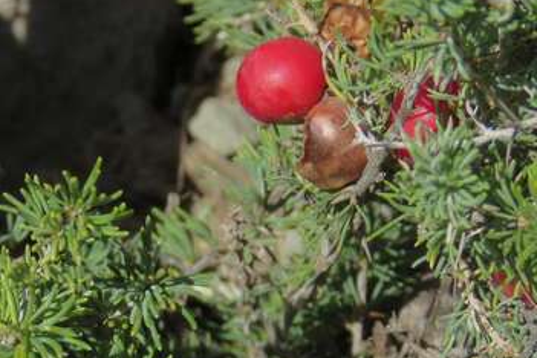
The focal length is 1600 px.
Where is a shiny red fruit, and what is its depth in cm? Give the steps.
Position in the image: (280, 80)
Opposite edges: (244, 107), (320, 52)
Span in the image = sqrt((320 - 244)**2 + (107 - 52)**2) = 94 px
Real span ~ 1.0 cm
Depth = focal length * real span / span in the image = 1600 * 1.0 / 94 = 17.0 cm
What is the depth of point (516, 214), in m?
0.162
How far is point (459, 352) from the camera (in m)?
0.182
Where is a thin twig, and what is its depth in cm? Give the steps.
Position in the image: (381, 152)
Opposite edges: (352, 201), (426, 68)
Span in the image = sqrt((426 - 352)**2 + (201 - 68)**2) = 152 px
Real span ~ 1.6 cm
Depth = focal length * real span / span in the image = 1600 * 1.6 / 152 = 16.8 cm
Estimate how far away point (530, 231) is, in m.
0.160
